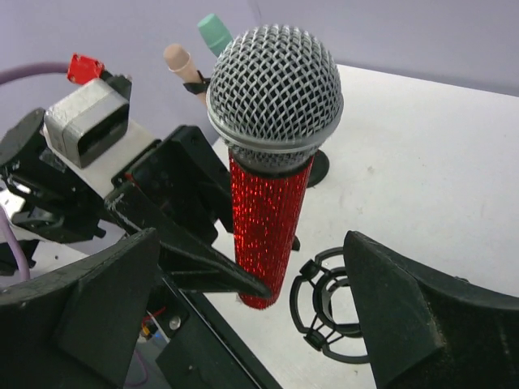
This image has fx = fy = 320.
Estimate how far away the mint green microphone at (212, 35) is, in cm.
53.8
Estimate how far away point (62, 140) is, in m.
0.181
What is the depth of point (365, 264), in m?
0.116
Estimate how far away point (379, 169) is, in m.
0.672
